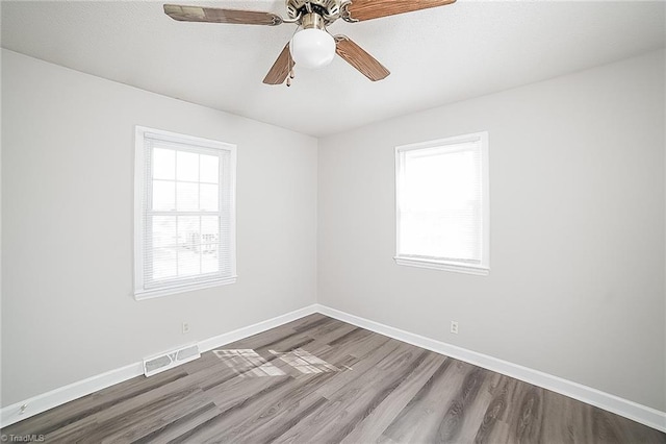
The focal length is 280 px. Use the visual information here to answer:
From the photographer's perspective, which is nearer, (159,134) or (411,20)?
(411,20)

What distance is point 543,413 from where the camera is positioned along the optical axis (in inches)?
82.2

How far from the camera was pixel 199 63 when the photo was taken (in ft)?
7.08

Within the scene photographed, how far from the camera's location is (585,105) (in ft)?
7.28

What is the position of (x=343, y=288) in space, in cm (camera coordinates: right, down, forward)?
(15, 92, 392)

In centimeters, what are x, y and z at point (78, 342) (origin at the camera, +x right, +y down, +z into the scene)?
(-206, 97, 228)

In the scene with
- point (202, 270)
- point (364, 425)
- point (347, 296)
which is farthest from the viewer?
point (347, 296)

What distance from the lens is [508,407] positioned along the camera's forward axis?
2.16 m

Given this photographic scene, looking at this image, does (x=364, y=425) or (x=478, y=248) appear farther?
(x=478, y=248)

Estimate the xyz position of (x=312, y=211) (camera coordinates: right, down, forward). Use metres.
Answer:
(-0.30, -0.16, 4.23)

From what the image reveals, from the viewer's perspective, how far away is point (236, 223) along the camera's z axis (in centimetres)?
331

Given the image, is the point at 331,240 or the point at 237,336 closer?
the point at 237,336

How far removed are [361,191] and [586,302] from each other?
2.43 metres

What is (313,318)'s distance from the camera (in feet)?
13.0

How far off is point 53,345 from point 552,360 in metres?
4.01

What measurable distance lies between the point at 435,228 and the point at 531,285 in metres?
0.99

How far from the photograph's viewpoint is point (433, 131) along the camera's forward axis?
304cm

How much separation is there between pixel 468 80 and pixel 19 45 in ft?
11.0

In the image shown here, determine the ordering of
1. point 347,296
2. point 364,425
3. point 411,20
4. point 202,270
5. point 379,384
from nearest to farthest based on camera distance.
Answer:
point 411,20 < point 364,425 < point 379,384 < point 202,270 < point 347,296

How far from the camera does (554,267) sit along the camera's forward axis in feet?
7.73

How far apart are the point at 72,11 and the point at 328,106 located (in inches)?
78.6

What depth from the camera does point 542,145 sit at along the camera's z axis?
7.87 feet

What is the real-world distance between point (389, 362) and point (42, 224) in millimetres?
3176
